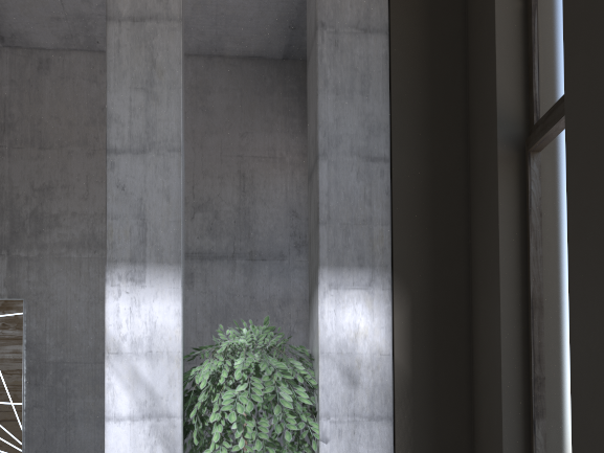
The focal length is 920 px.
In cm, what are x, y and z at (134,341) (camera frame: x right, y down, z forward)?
(-89, 61, 489)

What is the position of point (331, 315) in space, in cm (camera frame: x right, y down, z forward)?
(16, 48, 503)

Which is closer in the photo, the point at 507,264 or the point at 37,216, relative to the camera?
the point at 507,264

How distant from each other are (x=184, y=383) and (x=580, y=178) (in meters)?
2.36

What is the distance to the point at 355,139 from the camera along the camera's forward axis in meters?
5.29

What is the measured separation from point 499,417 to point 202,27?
16.7 feet

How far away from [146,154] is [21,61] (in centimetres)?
414

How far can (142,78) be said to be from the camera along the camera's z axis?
5249mm

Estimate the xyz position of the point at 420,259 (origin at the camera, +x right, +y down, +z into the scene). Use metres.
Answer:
(0.66, 0.19, 5.15)

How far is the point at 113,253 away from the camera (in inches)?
197

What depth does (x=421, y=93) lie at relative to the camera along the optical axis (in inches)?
212

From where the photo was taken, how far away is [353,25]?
5.45 metres

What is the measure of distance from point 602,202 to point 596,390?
2.31 feet

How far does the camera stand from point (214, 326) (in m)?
8.36

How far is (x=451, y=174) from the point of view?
530cm

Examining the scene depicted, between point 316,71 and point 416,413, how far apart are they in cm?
197

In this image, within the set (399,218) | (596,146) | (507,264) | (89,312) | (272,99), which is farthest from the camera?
(272,99)

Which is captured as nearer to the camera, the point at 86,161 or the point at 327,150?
the point at 327,150

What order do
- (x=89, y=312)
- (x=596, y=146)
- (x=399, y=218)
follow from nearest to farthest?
(x=596, y=146) → (x=399, y=218) → (x=89, y=312)

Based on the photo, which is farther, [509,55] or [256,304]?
[256,304]

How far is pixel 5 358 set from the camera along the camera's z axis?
8.06m

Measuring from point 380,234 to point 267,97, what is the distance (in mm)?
4032

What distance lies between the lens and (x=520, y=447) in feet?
14.6
